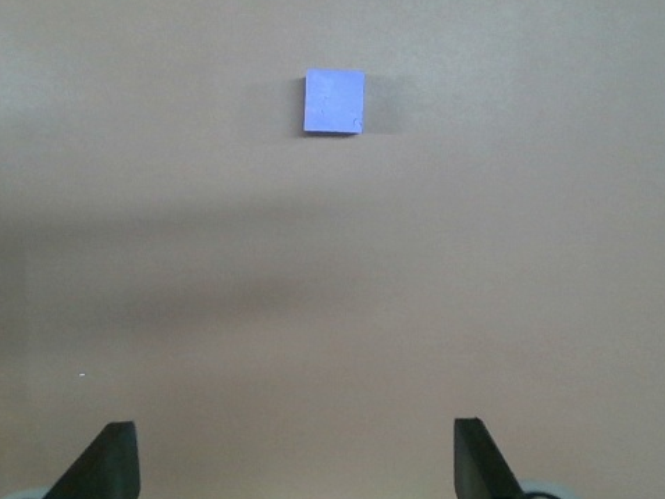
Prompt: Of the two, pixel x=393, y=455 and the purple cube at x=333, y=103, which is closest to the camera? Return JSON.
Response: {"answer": "purple cube at x=333, y=103"}

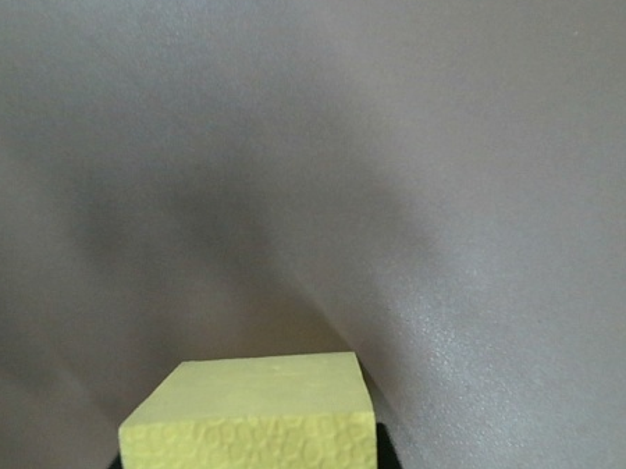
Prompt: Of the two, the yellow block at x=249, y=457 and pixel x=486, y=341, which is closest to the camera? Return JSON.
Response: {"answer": "yellow block at x=249, y=457"}

